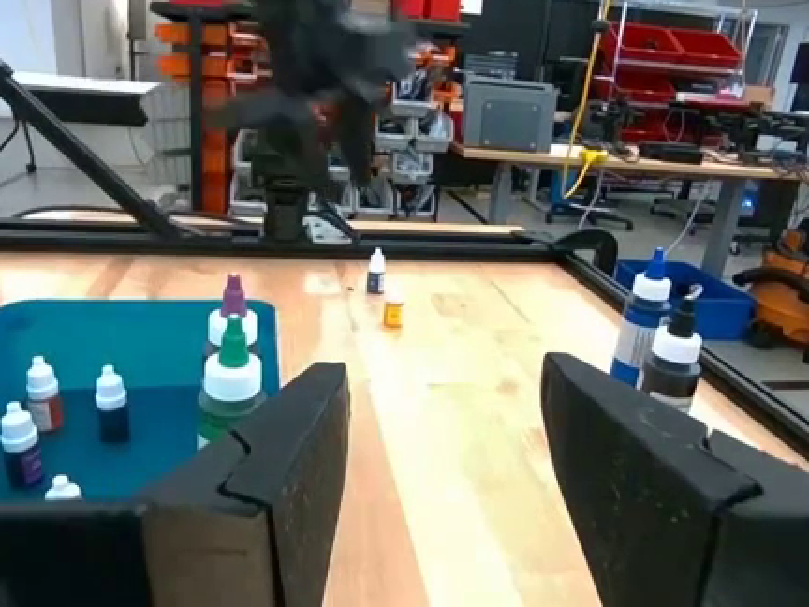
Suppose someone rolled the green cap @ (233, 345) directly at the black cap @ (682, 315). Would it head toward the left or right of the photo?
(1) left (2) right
(2) right
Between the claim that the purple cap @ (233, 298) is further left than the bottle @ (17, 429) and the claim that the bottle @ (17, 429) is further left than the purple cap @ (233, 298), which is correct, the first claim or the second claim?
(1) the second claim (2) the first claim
(1) the second claim
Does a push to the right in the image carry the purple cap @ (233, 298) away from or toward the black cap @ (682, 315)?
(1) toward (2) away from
(1) toward
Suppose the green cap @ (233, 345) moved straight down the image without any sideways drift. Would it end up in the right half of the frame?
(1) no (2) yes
(1) no
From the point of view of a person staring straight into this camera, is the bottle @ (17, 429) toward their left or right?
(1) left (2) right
(2) right
